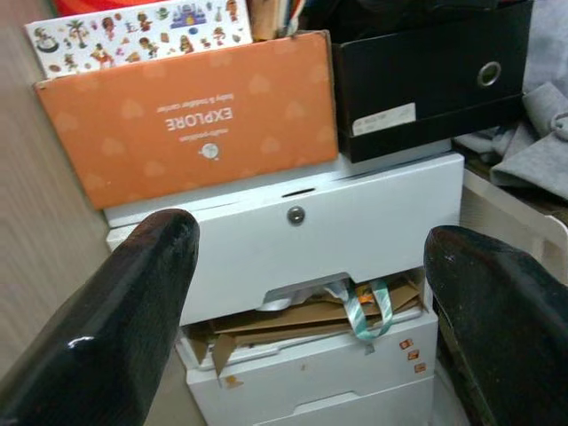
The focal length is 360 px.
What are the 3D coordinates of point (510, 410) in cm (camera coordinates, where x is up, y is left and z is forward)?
(-3.6, -4.1, 6.6)

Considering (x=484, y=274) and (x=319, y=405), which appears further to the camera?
(x=319, y=405)

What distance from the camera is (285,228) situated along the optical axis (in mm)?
423

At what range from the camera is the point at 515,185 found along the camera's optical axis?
1.155ft

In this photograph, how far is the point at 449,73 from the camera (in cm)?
35.9

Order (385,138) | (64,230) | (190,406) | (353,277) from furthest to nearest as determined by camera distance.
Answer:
(190,406)
(353,277)
(385,138)
(64,230)

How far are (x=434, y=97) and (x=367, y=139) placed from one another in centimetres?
7.9

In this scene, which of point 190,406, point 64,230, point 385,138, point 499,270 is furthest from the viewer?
point 190,406

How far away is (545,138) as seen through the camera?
0.331 m

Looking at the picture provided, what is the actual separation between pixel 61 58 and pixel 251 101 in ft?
0.610

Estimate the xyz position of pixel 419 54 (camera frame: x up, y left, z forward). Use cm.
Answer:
(15.3, -12.6, 34.5)

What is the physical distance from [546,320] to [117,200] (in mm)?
398

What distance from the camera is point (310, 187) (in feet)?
1.379

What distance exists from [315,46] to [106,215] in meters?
0.286

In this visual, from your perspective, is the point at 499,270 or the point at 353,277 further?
the point at 353,277

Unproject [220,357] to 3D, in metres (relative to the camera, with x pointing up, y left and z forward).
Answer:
(-0.207, 0.096, 0.525)

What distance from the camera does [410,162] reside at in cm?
42.9

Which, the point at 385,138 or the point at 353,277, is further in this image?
the point at 353,277

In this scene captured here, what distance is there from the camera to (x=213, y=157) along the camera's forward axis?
15.05 inches

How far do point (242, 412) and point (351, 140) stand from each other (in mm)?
483

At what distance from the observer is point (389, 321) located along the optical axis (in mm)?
519

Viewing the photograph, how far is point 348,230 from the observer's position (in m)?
0.437

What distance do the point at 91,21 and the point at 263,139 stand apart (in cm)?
19.3
